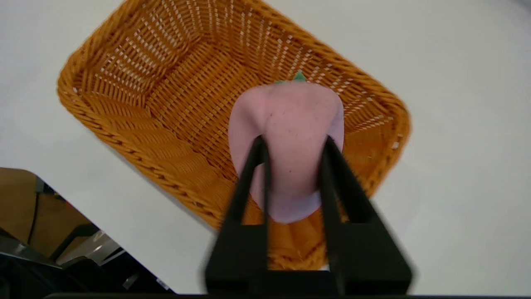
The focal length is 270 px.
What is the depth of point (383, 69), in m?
0.390
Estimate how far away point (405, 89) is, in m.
0.383
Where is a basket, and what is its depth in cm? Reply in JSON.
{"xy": [155, 77], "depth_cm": 35.1}
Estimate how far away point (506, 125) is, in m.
0.372
